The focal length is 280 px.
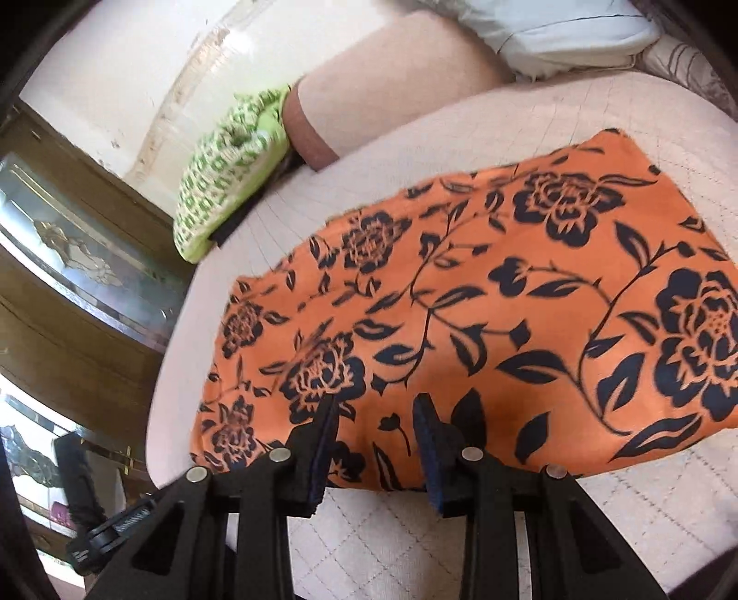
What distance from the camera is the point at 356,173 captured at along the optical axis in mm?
430

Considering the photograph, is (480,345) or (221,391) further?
(221,391)

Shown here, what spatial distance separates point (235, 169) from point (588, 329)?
643mm

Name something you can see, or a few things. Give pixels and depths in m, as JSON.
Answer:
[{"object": "orange floral garment", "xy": [484, 314], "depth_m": 0.148}]

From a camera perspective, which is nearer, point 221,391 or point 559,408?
point 559,408

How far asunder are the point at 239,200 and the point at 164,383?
49.7 centimetres

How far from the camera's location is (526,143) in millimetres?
237

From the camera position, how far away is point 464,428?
0.127m

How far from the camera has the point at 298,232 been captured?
0.435 m

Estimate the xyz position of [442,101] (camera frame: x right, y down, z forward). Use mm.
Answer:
(132, -434, 414)

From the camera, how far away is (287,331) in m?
0.257

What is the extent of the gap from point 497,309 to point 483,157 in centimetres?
22.6

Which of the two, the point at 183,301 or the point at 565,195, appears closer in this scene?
the point at 565,195

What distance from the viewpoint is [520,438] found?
108mm

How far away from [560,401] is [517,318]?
4.9 cm

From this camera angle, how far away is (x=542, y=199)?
0.514ft

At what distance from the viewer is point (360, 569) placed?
5.46 inches

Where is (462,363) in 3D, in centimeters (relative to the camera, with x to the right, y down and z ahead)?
(4.6, 2.0, 14.4)
